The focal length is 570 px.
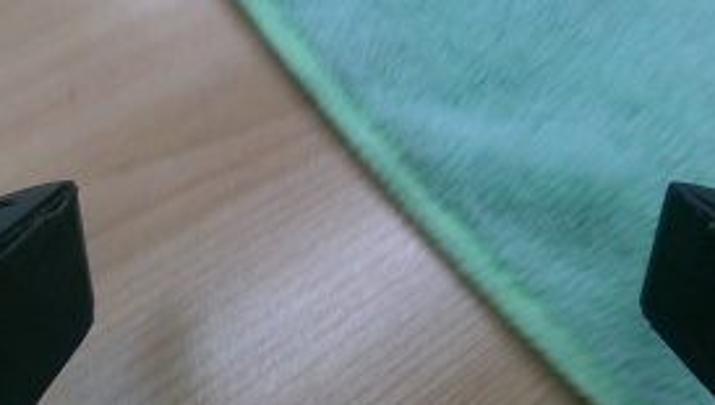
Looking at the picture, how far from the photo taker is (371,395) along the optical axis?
0.110 m

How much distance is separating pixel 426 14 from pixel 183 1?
2.59 inches

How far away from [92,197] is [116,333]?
33mm

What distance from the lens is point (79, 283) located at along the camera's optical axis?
0.263 ft

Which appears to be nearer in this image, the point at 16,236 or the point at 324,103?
the point at 16,236

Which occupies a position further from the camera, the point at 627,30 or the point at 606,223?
the point at 627,30

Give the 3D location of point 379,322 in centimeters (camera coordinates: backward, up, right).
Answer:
(-11.6, -2.5, 0.4)

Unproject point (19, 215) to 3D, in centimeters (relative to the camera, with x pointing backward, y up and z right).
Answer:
(-6.9, -0.2, -4.3)

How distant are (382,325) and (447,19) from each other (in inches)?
3.27

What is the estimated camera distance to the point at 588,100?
0.140 m

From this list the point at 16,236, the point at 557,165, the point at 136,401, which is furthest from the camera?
the point at 557,165

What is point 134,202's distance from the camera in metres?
0.126

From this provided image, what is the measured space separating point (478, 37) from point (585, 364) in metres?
0.083

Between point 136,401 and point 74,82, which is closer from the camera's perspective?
point 136,401

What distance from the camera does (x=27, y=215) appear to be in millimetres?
70

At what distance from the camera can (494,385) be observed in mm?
111

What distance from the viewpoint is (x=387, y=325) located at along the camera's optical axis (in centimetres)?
11.6

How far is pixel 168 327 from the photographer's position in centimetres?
11.4

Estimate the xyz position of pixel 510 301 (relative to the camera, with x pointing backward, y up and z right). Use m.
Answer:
(-0.118, -0.021, 0.031)

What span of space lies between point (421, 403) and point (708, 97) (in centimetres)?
10.2

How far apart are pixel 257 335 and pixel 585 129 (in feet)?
0.294

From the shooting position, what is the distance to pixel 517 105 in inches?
5.48

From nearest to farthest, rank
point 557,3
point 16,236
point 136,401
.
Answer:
point 16,236 → point 136,401 → point 557,3
